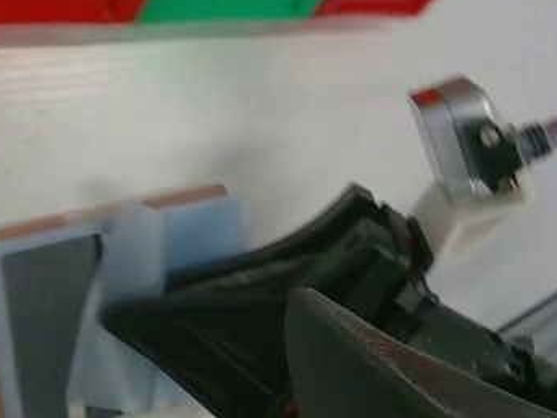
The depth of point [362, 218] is 30.1 centimeters.
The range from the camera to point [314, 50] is 44.0 centimeters.
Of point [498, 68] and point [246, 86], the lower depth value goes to point [246, 86].
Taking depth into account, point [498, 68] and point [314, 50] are 25.5 centimeters apart.
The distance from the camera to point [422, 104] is 27.5 centimeters.
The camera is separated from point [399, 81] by 51.5 centimeters.
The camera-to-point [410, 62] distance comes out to 52.8 centimeters.
